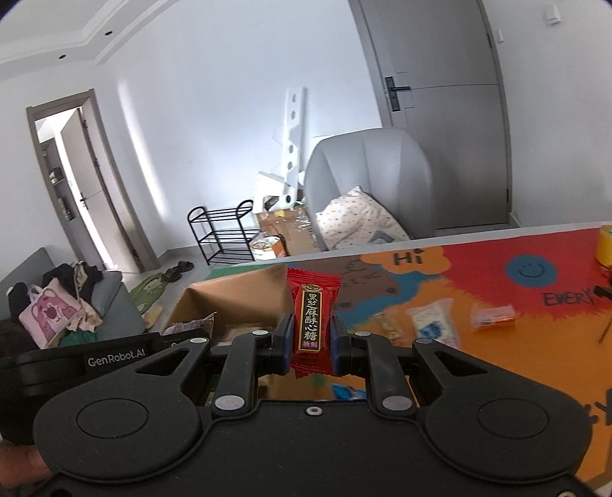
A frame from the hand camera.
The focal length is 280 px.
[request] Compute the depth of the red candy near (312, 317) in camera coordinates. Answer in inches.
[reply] 5 inches
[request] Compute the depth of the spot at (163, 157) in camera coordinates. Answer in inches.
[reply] 87 inches
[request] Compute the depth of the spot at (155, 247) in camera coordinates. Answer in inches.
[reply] 104 inches
